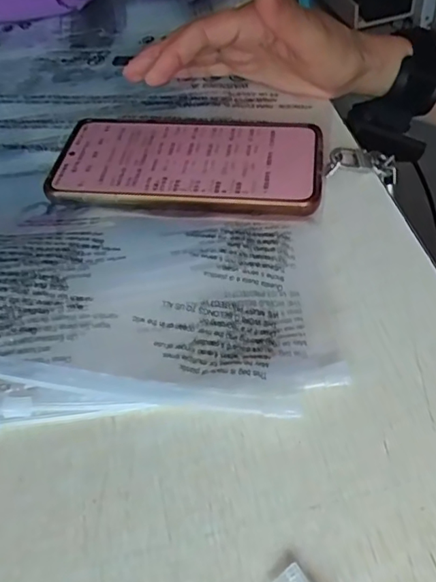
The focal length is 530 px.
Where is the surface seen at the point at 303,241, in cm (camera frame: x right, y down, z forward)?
(4.5, -2.6, 27.7)

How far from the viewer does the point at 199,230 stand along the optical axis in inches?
11.04

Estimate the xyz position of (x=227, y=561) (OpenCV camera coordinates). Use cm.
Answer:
(0.4, 9.7, 19.6)

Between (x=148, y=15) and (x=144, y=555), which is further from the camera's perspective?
(x=148, y=15)

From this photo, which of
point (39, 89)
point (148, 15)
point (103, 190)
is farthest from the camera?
point (148, 15)

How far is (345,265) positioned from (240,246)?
0.06 meters

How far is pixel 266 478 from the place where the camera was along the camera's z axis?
0.21 meters

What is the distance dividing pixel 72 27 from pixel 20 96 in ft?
0.33

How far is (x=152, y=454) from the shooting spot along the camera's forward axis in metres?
0.23

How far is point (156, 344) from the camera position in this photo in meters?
0.24

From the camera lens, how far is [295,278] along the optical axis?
0.864 ft

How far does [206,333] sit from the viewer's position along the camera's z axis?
0.25 meters

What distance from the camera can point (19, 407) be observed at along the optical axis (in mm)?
233

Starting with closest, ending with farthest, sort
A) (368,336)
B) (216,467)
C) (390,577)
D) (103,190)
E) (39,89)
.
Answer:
(390,577), (216,467), (368,336), (103,190), (39,89)

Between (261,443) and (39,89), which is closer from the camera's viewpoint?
(261,443)

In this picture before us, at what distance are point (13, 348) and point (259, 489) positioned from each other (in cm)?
12.6

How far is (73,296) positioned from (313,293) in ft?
0.38

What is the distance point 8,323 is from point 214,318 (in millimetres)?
96

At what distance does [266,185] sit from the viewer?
11.90 inches

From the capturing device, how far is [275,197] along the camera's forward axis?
11.60 inches

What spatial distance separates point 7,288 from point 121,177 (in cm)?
9.8

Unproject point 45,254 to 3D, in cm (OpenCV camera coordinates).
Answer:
(-8.8, -1.9, 27.4)

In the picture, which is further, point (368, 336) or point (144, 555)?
point (368, 336)
